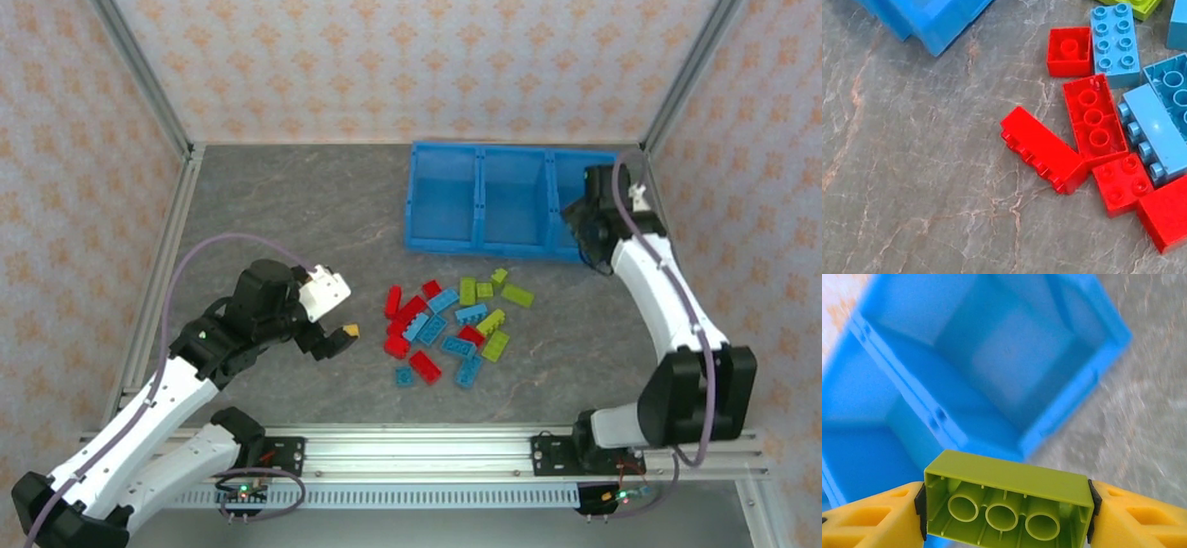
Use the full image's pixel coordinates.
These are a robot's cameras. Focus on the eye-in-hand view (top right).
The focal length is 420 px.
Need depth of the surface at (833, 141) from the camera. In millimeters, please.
About 362 millimeters
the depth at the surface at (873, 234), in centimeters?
About 31.4 centimeters
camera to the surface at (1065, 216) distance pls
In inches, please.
About 11.1 inches
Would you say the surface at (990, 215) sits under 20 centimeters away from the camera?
Nope
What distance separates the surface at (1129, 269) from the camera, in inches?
About 10.1 inches
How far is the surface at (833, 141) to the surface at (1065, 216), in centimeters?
About 21.1 centimeters
